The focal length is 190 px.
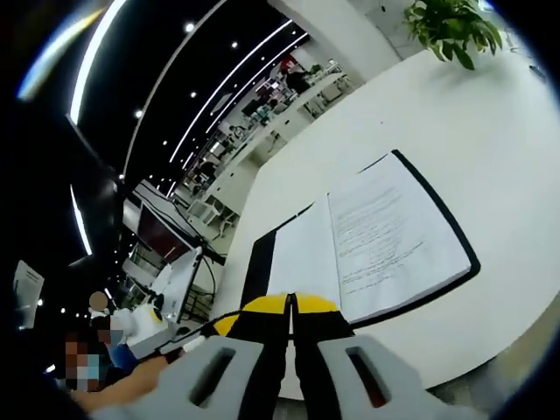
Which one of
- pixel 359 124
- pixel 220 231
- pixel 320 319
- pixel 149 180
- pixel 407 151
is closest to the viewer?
pixel 320 319

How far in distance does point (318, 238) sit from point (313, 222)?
0.056 meters

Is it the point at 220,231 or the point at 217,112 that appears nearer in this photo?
the point at 220,231

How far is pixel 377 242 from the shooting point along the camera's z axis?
25.8 centimetres

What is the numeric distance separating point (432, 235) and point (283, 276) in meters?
0.298

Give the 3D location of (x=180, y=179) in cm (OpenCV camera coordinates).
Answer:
(-355.4, -114.7, 534.5)

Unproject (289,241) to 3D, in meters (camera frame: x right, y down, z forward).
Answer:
(0.004, 0.068, 0.448)

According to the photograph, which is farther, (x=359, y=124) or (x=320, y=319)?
(x=359, y=124)

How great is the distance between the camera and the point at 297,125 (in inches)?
86.00

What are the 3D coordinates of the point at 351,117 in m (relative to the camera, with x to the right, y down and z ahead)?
(0.259, -0.393, 0.646)

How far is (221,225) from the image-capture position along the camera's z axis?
133.45 inches

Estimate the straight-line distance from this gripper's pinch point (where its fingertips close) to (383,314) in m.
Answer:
0.154

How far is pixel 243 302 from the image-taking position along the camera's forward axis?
42.9cm

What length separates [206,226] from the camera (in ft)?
10.866

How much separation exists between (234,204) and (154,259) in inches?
150.86

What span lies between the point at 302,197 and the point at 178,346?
0.481 meters

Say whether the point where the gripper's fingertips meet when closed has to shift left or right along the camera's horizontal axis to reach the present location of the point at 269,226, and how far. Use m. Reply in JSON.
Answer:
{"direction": "left", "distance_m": 0.063}

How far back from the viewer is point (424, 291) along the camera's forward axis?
0.525 ft

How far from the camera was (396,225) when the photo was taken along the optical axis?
247mm

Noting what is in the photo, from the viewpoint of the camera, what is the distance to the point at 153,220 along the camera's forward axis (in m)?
0.488

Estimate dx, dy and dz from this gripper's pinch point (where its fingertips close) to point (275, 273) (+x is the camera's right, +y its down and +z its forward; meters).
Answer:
(-0.032, 0.076, 0.287)

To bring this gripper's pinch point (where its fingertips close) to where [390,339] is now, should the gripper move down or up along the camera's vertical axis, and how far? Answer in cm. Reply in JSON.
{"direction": "down", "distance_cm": 9.1}

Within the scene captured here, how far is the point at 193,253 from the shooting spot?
1.752 ft

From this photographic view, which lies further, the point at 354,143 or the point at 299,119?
the point at 299,119

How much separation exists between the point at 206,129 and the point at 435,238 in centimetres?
653.9

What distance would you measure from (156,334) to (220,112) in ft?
21.651

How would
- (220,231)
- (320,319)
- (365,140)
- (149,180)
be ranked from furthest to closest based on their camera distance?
(149,180) → (220,231) → (365,140) → (320,319)
